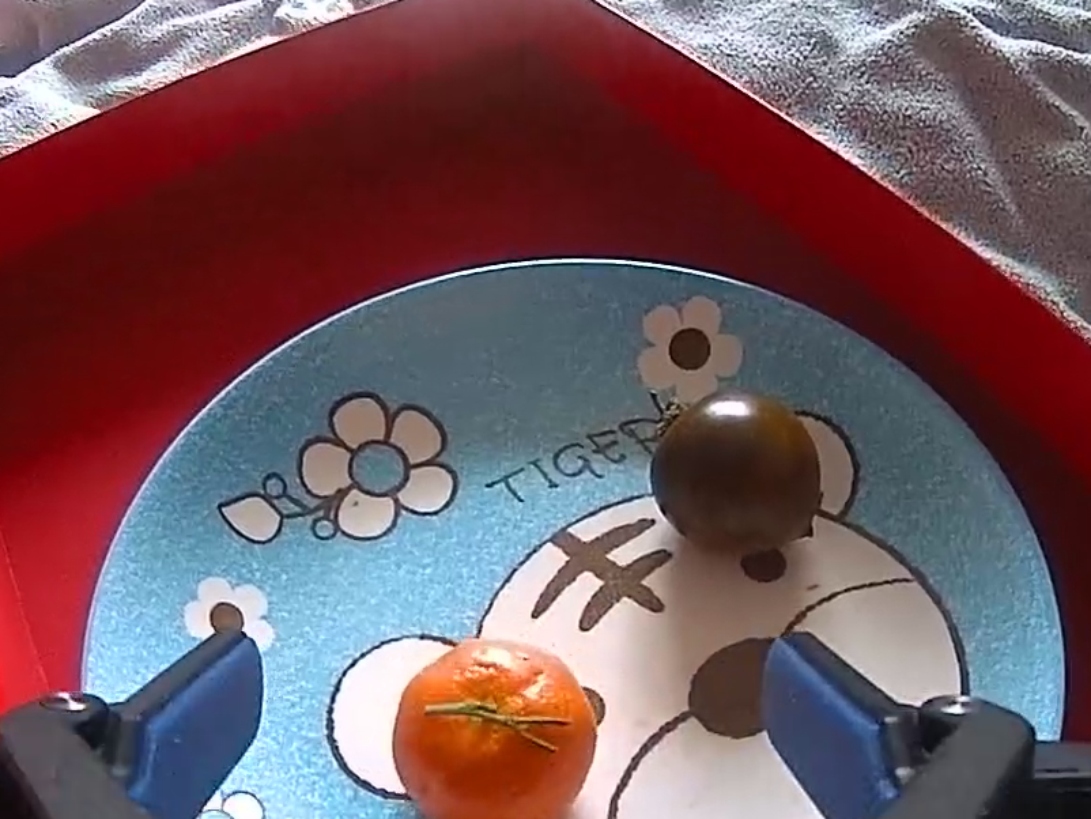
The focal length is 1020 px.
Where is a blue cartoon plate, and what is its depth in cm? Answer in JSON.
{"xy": [382, 377], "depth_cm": 26.0}
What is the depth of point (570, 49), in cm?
32.5
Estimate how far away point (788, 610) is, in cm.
22.4
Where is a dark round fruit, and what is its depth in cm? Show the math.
Location: (733, 468)
Opposite edges: (652, 480), (820, 468)
Size in the image = √((820 − 652)² + (480 − 468)²) = 168 px
Real size ≈ 3.8 cm
Depth = focal length × real size ÷ size in the image = 1020 × 3.8 ÷ 168 = 23.1 cm
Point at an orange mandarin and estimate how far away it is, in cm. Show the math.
Location: (494, 738)
Opposite edges: (395, 719), (592, 759)
Size in the image = √((592 − 395)² + (759 − 719)²) = 201 px
Real size ≈ 3.8 cm
Depth = focal length × real size ÷ size in the image = 1020 × 3.8 ÷ 201 = 19.3 cm
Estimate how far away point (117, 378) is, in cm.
26.6
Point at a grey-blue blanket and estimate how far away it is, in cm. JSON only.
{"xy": [1063, 105], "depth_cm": 30.8}
